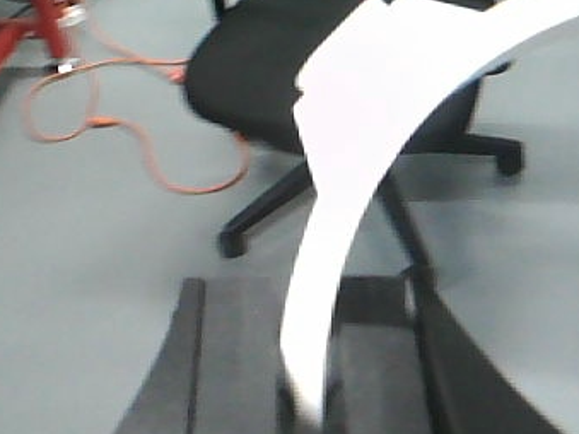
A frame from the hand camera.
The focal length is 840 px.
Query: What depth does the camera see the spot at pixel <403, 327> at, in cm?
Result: 9.8 cm
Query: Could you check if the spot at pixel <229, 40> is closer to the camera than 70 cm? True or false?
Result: false
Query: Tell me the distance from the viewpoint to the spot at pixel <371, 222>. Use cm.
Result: 169.1 cm
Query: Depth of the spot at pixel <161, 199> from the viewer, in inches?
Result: 71.5 in
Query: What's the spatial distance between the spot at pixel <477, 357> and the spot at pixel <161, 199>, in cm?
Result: 175.0 cm
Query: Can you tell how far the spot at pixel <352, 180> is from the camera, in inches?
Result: 4.4 in
